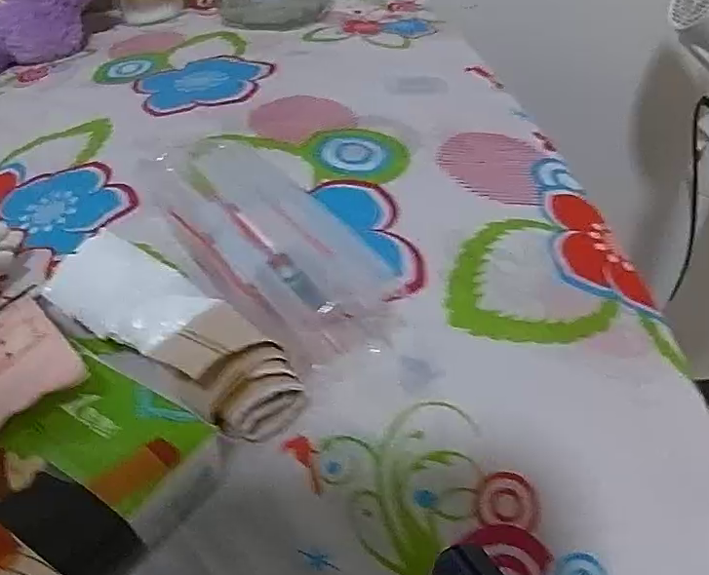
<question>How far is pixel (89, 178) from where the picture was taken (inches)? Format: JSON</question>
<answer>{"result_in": 9.9}</answer>
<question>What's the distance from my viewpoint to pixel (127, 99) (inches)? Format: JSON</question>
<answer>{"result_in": 12.6}</answer>
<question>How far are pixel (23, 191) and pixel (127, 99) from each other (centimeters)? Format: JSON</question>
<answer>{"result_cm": 9.9}</answer>
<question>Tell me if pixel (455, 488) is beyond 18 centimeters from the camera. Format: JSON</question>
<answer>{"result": false}</answer>
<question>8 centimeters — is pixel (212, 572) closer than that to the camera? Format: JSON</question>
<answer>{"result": false}</answer>
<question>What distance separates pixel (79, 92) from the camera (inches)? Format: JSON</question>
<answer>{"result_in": 13.3}</answer>
